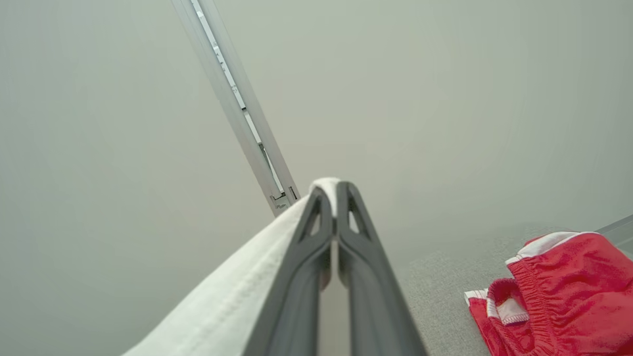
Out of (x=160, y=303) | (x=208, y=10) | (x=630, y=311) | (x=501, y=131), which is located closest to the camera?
(x=630, y=311)

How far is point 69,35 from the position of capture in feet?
2.26

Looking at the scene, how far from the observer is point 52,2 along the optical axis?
0.67m

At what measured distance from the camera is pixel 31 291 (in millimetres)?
809

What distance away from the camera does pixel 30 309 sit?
2.688 feet

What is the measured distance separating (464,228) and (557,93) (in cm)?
39.0

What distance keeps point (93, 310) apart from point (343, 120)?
0.79 metres

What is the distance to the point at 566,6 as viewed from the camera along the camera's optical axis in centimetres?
69.4

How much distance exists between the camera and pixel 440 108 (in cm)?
74.4

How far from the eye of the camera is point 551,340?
0.27 meters

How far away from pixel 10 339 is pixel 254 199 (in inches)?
29.87

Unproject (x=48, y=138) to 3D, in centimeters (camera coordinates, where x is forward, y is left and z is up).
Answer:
(73.2, 61.4, 9.0)

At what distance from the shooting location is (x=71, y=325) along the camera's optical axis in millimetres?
831

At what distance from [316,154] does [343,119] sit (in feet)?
0.34

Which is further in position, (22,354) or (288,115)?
(22,354)

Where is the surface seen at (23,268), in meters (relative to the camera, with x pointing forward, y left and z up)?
(0.796, 0.726, -0.225)

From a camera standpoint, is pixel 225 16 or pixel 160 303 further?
pixel 160 303

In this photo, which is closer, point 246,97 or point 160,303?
point 246,97

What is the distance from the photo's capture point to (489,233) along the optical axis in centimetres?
51.2

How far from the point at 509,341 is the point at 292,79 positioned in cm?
61.7

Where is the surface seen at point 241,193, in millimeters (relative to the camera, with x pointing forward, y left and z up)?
(772, 178, -37)

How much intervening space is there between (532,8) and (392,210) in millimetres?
564

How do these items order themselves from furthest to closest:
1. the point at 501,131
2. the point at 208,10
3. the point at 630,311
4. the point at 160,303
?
the point at 160,303 → the point at 501,131 → the point at 208,10 → the point at 630,311
